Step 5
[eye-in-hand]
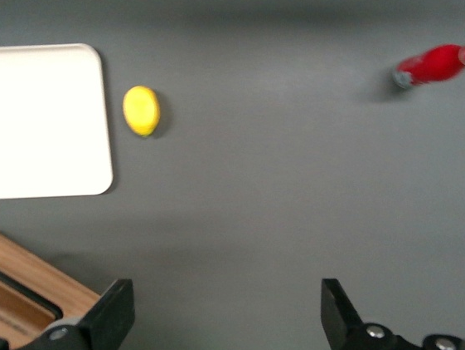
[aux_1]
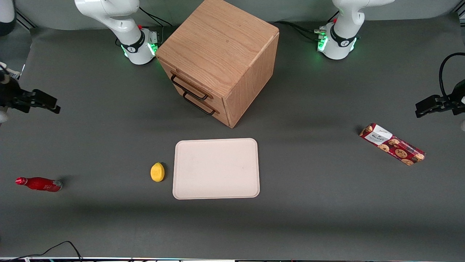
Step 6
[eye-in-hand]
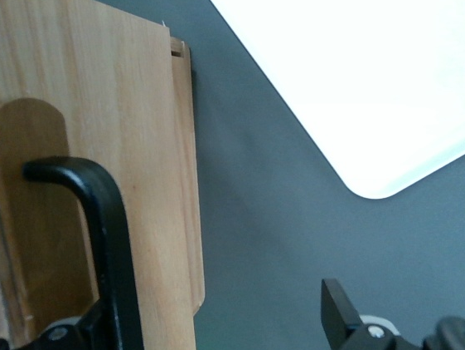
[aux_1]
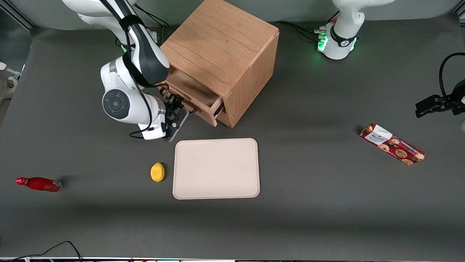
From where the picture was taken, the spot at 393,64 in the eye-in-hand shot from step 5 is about 56.6 centimetres away.
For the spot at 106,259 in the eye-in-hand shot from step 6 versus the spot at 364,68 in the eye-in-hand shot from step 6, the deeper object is the spot at 364,68 in the eye-in-hand shot from step 6.
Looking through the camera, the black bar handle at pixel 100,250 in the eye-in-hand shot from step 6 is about 11.5 centimetres away.
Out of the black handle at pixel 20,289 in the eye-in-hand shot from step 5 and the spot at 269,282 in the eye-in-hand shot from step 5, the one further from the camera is the spot at 269,282 in the eye-in-hand shot from step 5.
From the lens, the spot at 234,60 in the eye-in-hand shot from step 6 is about 35.7 centimetres away.
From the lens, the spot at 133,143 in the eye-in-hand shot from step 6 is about 17.7 centimetres away.
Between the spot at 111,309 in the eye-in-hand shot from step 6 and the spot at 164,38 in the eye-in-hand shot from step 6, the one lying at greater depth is the spot at 164,38 in the eye-in-hand shot from step 6.
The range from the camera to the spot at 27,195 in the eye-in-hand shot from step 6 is 12.1 centimetres.
